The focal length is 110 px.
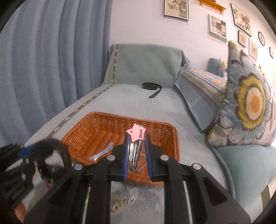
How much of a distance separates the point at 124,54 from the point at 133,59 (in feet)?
0.378

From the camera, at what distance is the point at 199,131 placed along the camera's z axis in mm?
415

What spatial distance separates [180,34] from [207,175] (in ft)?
4.516

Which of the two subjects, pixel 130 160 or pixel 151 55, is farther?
pixel 151 55

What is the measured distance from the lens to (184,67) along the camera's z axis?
37.54 inches

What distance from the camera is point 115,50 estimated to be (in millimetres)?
1008

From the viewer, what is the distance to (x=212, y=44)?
88.7 centimetres

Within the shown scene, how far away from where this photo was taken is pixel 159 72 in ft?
3.301

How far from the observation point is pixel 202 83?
1.753 ft

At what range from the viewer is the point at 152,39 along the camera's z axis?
39.99 inches

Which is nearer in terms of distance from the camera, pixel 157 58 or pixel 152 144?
pixel 152 144

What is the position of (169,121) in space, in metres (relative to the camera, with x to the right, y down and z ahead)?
(0.141, 0.043, 0.467)

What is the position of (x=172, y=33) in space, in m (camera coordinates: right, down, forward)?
(0.409, -0.923, 0.940)

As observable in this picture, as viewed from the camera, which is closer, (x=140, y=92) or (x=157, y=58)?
(x=140, y=92)

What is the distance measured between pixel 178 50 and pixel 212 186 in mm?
1208

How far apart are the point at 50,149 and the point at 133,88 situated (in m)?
0.878

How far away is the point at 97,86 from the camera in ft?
3.504

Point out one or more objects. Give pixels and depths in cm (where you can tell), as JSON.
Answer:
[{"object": "pink star", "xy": [137, 133], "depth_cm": 12.5}, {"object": "silver hair clip", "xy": [135, 153], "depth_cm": 11.4}, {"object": "pale blue clip", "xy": [101, 153], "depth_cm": 25.5}, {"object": "clear chain", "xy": [122, 203]}]
